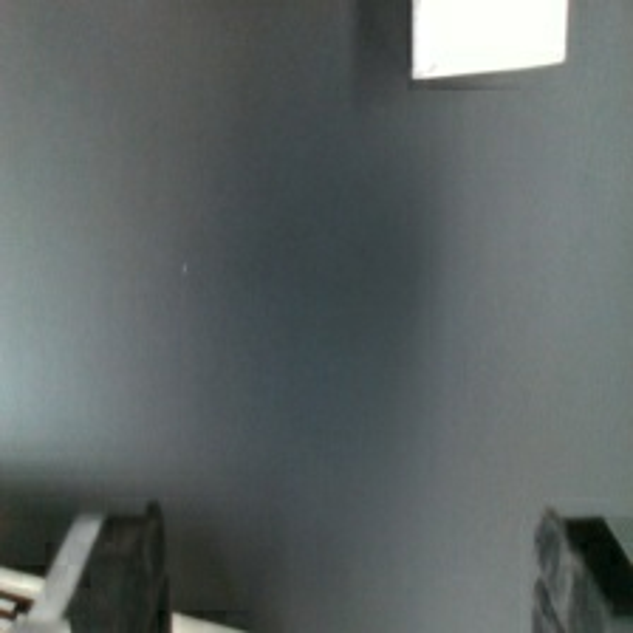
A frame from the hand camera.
### Straight-line distance, the spot at (x=600, y=348) to the spot at (x=269, y=558)? (Unit: cm) Number only.
12.1

### What's the distance to the spot at (x=134, y=137) from the camera position? (Unit: cm) Number only.
14.0

### Length of the straight line joining the spot at (x=566, y=295) and the spot at (x=252, y=583)? (Unit: cm) Number only.
12.1

### From this vantage point, how far off is the spot at (x=419, y=272)? (Unit: cm) Number only.
14.7

### distance from camera to the spot at (x=269, y=558)? (Unit: cm) Number only.
15.7

### What is the depth value of the spot at (x=255, y=354)? (Unit: cm) Number only.
14.9

### How far does the camera sit from the spot at (x=600, y=348)? (Unit: cm) Number only.
15.2

### Estimate depth: the spot at (x=566, y=295). (Unit: cm) Number only.
15.0

